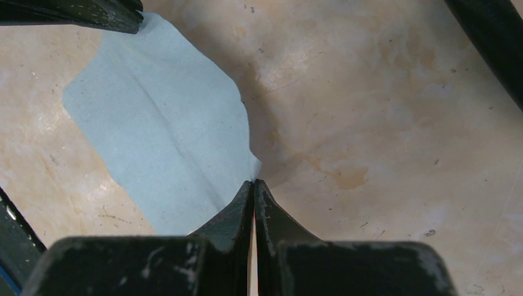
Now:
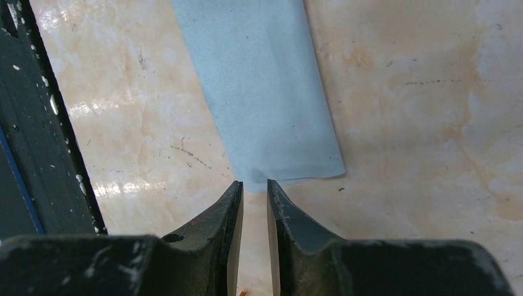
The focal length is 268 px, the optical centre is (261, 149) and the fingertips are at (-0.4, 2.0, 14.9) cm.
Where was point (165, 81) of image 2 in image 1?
[74, 168]
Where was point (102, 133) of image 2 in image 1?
[50, 222]
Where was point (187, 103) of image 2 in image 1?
[94, 179]
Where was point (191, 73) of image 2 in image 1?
[89, 157]
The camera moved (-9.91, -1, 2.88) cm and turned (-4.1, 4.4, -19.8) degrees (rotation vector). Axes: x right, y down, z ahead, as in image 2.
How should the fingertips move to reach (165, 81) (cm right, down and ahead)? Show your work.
Match in image 1: (74, 168)
Lens distortion: small
With the camera's turn undone = (74, 168) rotated by (4.1, -4.4, 19.8) degrees = (49, 77)
Disparity in x = 49 − 165 = -116 px
Pixels from centre = 49 − 261 = -212 px
Depth = (focal length × move right − pixels from centre × move ahead) ÷ disparity = (268 × (-9.91) − (-212) × 2.88) ÷ (-116) = (-2655.88 − (-610.56)) ÷ (-116) = -2045.32 ÷ (-116) = 17.6 cm
Right of the camera = (x − centre x) × depth ÷ focal length = (165 − 261) × 17.6 ÷ 268 = -6.3 cm
Down from the camera = (y − centre y) × depth ÷ focal length = (81 − 149) × 17.6 ÷ 268 = -4.5 cm
Offset = (right, down, depth) − fingertips = (-6.3, -4.5, 17.6) − (-0.4, 2.0, 14.9) = (-5.9, -6.5, 2.7) cm
Between the fingers? no
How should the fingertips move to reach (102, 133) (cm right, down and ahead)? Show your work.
Match in image 1: (50, 222)
Lens distortion: small
With the camera's turn undone = (50, 222) rotated by (4.1, -4.4, 19.8) degrees = (6, 123)
Disparity in x = 6 − 102 = -96 px
Pixels from centre = 6 − 261 = -255 px
Depth = (focal length × move right − pixels from centre × move ahead) ÷ disparity = (268 × (-9.91) − (-255) × 2.88) ÷ (-96) = (-2655.88 − (-734.4)) ÷ (-96) = -1921.48 ÷ (-96) = 20.0 cm
Right of the camera ≈ -12.0 cm
Down from the camera ≈ -1.2 cm
Offset = (right, down, depth) − fingertips = (-12.0, -1.2, 20.0) − (-0.4, 2.0, 14.9) = (-11.6, -3.2, 5.1) cm
Between the fingers? no
